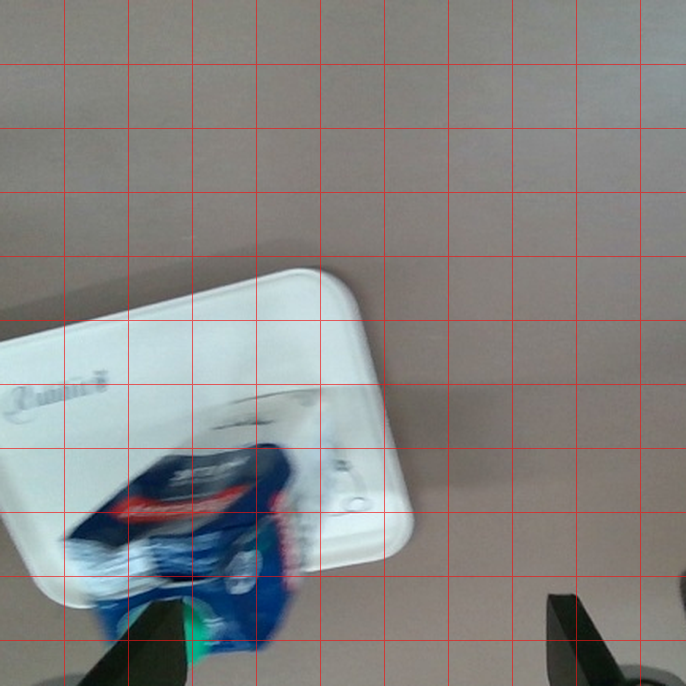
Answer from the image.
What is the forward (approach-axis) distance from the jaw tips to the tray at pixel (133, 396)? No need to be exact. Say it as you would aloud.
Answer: twenty-seven centimetres
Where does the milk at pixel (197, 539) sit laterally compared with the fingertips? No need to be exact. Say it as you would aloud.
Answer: seven centimetres to the left
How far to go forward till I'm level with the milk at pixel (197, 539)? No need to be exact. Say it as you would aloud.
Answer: nine centimetres
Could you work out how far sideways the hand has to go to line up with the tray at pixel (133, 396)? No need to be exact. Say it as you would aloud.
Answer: eighteen centimetres to the left
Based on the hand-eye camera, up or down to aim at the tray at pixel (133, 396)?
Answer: up
